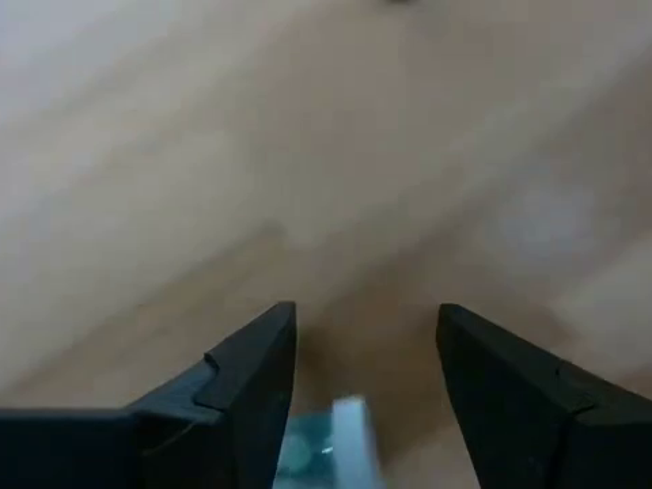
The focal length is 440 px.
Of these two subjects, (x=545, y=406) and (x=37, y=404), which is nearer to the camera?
(x=545, y=406)

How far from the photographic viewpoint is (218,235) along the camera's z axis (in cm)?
12.3

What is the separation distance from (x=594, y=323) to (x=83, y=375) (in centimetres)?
13.8

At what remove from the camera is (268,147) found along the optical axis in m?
0.124

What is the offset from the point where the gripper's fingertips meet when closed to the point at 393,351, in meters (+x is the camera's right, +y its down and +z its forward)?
(0.005, 0.008, 0.006)

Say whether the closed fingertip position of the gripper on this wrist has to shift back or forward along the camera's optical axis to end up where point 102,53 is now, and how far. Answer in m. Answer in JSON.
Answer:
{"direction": "forward", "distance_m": 0.022}

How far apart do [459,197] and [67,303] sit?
11.3 cm

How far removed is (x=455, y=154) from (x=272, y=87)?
0.055m

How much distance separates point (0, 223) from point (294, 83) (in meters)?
0.094

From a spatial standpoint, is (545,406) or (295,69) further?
(295,69)

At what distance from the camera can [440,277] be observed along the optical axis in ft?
0.380

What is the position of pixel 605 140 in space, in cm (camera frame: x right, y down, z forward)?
(7.5, -2.8, 11.5)

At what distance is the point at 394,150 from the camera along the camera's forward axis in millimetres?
120

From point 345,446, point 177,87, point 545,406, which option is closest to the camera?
point 545,406

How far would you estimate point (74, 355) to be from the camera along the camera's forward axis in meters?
0.123

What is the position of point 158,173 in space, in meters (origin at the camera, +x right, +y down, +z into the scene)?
(-0.048, -0.020, 0.126)

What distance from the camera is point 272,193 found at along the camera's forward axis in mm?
122

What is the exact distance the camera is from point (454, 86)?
0.395 ft

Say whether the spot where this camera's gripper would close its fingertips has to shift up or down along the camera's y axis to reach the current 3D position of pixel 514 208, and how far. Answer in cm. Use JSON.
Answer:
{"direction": "up", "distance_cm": 3.0}

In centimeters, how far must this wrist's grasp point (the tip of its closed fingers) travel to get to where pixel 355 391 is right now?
2.0

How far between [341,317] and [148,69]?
90 mm

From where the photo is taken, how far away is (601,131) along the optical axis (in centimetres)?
11.5

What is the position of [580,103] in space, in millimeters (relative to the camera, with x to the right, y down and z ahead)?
(69, -38, 117)

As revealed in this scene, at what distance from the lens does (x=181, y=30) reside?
129 mm

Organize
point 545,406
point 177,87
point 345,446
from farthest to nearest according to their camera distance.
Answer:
point 177,87 > point 345,446 > point 545,406

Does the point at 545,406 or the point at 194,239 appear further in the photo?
the point at 194,239

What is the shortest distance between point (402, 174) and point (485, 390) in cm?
6.1
